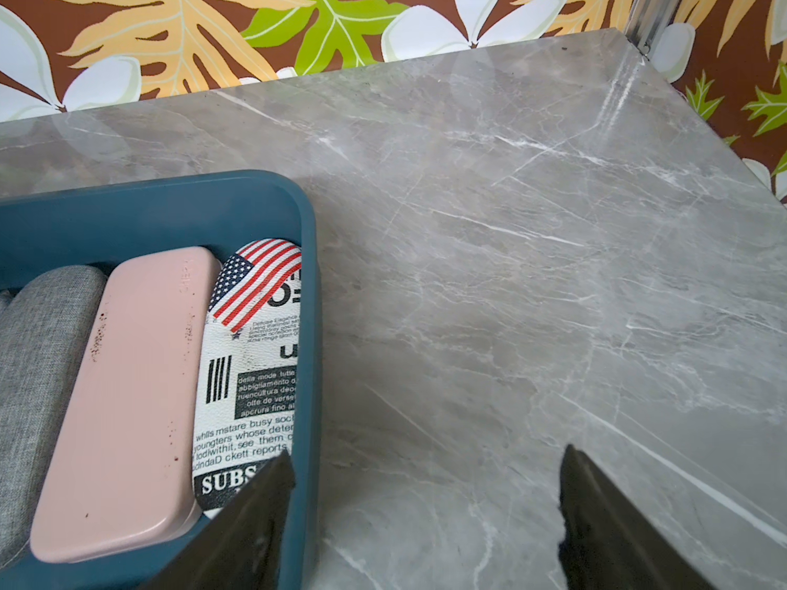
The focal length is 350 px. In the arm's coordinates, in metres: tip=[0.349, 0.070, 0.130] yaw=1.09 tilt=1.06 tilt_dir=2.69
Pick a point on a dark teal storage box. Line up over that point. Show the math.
Dark teal storage box: pixel (54, 233)
Spot straight below the gripper: (430, 505)
Error right in the image ≈ -0.251 m
Error up in the image ≈ 0.141 m
Image right, in the arm's axes = (cos(yaw), sin(yaw)) = (cos(1.09), sin(1.09)) = (0.462, 0.887)
Image up, in the arm's axes = (-sin(yaw), cos(yaw)) = (-0.887, 0.462)
Move = error right · image right + error up · image up = -0.251 · (0.462, 0.887) + 0.141 · (-0.887, 0.462) = (-0.241, -0.157) m
Target = tip + move = (0.349, 0.070) + (-0.241, -0.157) = (0.108, -0.087) m
Distance to move = √((-0.241)² + (-0.157)²) = 0.288 m
Lined up before the move (within 0.02 m)? 0.288 ≥ 0.02, so no
